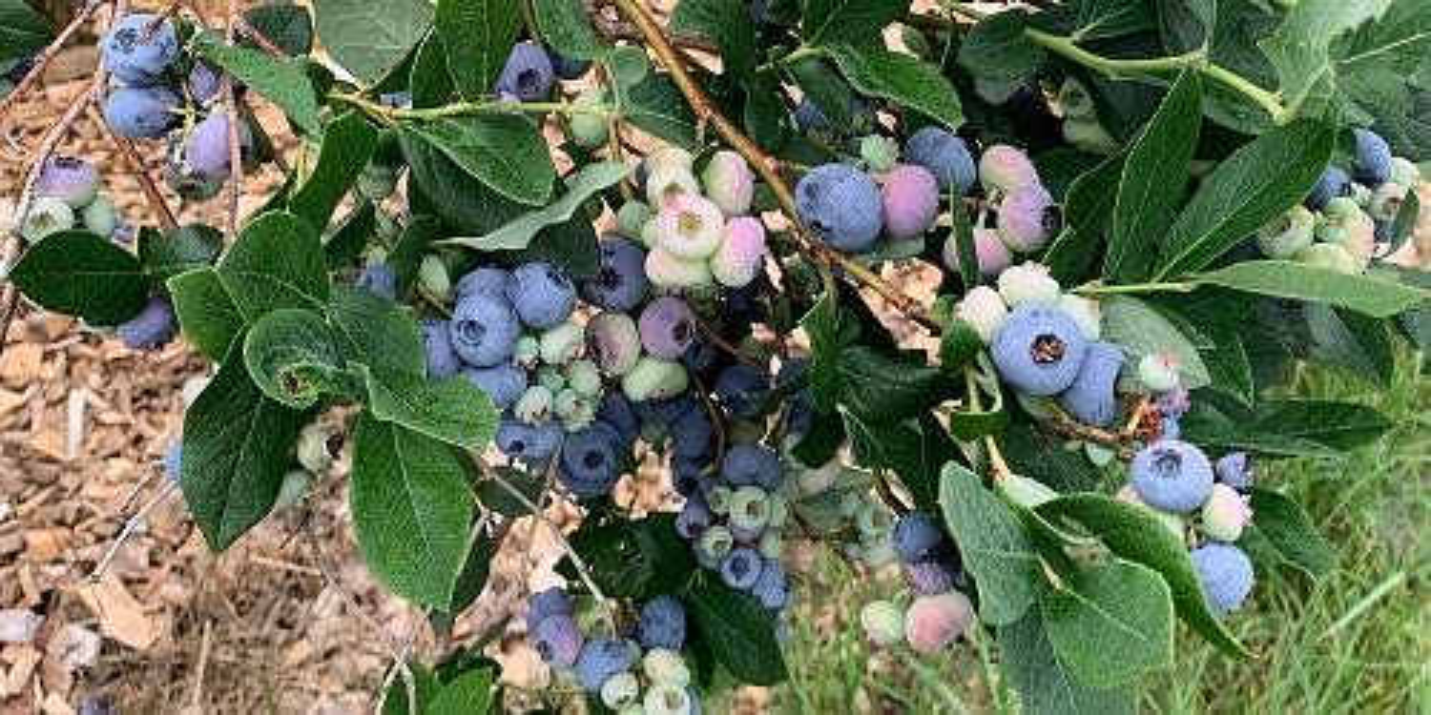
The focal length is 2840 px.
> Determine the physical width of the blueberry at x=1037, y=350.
1.7 centimeters
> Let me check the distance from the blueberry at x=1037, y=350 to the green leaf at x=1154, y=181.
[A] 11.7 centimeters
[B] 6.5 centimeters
B
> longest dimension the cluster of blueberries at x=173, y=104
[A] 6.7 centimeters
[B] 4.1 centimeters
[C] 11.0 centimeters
B
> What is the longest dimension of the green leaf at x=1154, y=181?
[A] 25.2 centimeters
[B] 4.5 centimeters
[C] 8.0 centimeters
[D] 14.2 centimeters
B
